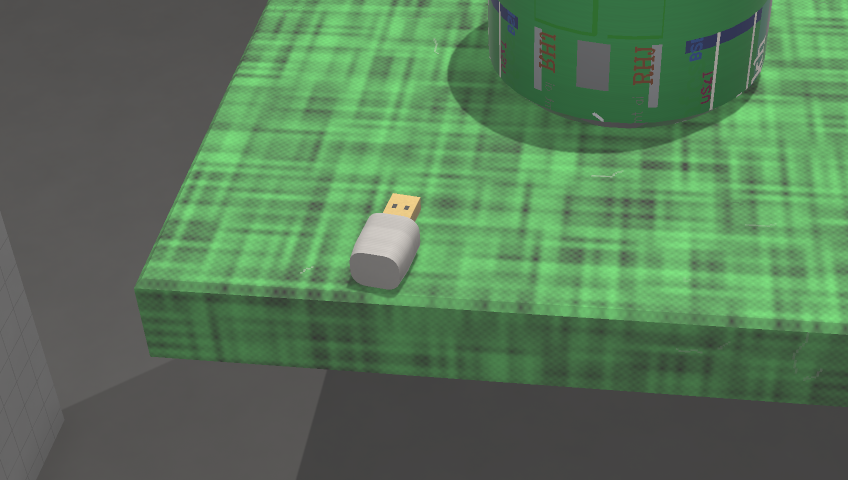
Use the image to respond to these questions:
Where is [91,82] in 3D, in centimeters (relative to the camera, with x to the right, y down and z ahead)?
(-40.5, -19.2, 165.5)

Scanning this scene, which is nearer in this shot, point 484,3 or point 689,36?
point 689,36

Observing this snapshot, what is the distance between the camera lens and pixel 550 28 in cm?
39.7

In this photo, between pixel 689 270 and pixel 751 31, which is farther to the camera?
pixel 751 31

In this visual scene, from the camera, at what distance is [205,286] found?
369mm

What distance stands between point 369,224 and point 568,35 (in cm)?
8.4

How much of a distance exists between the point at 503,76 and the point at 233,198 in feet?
0.31

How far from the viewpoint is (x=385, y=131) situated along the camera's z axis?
0.42m

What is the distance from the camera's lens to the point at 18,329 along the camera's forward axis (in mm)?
1113

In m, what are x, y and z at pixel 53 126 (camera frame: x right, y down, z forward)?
(-0.432, -0.132, 1.584)

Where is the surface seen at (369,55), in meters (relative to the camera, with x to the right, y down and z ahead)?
(-0.018, -0.062, 0.455)

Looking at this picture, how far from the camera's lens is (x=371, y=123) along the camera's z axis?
42.4 cm

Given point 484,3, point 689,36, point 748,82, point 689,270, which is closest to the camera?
point 689,270

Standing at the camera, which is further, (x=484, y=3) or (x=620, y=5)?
(x=484, y=3)

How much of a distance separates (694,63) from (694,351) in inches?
3.58

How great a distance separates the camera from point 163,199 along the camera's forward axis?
4.806 feet

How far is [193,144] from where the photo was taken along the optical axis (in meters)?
1.54

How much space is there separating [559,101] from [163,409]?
2.882 feet

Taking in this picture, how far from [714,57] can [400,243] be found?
4.47 inches

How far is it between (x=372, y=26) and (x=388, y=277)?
0.456 ft

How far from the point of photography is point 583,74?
15.78 inches

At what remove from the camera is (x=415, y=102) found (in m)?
0.43

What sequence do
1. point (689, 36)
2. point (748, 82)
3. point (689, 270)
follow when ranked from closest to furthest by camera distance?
point (689, 270), point (689, 36), point (748, 82)
